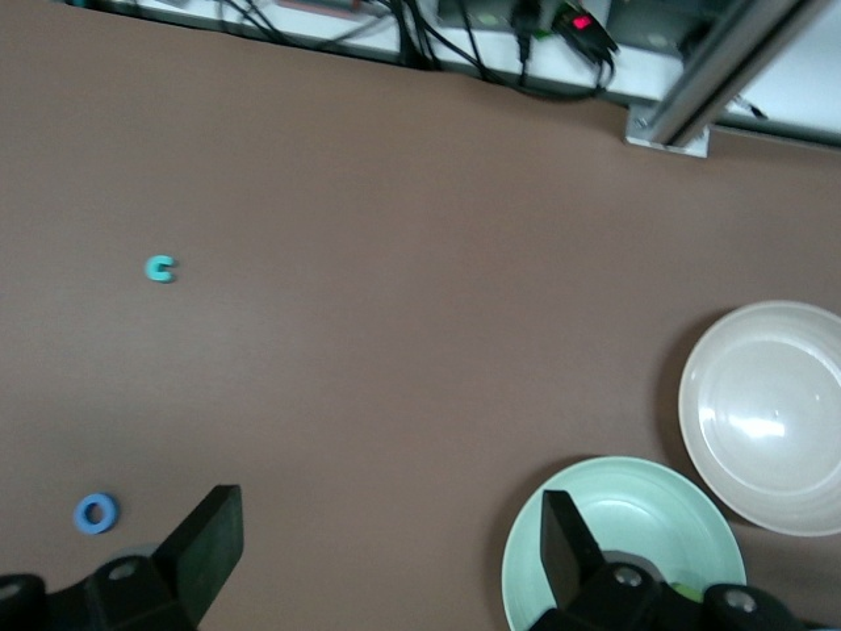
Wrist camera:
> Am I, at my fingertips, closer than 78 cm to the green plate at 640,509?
Yes
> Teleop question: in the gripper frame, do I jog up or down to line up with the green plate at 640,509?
Down
